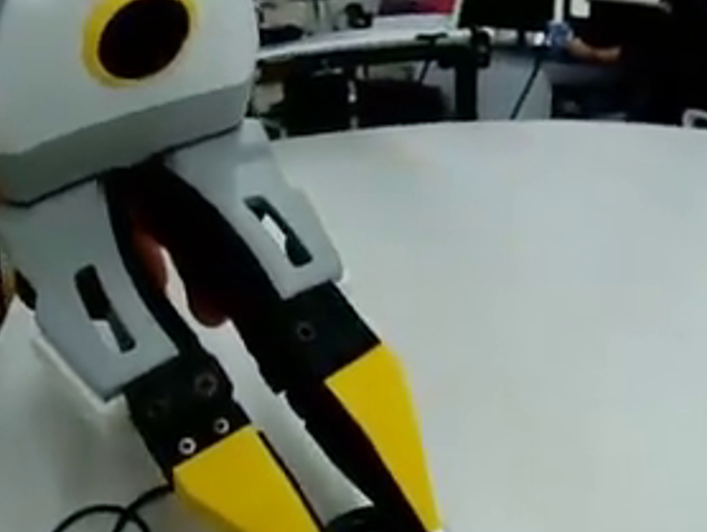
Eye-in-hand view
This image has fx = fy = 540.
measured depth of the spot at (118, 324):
114 millimetres.
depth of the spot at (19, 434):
188 millimetres.
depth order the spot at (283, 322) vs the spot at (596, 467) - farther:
The spot at (596, 467).
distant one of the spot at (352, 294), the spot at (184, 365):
The spot at (352, 294).
